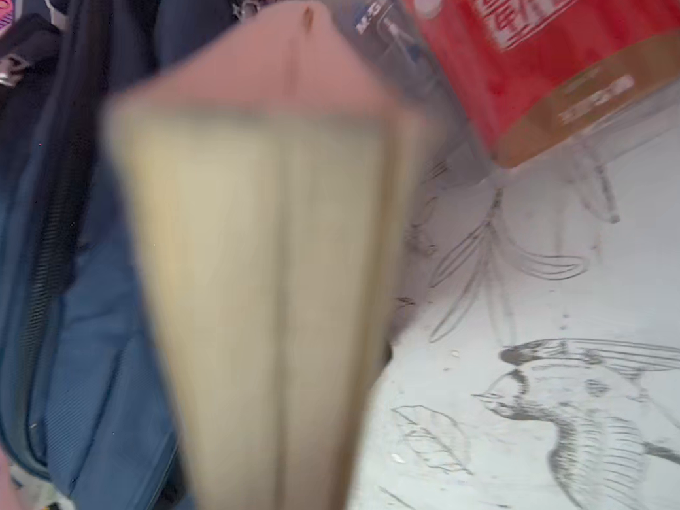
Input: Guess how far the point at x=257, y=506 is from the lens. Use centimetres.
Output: 6.3cm.
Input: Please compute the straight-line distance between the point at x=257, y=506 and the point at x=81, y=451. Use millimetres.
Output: 160mm.
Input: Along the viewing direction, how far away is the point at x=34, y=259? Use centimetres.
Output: 16.0cm.
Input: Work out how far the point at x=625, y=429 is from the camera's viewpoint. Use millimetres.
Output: 215mm.
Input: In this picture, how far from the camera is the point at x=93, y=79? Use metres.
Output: 0.177m.
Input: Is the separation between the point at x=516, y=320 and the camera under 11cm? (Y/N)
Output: N.
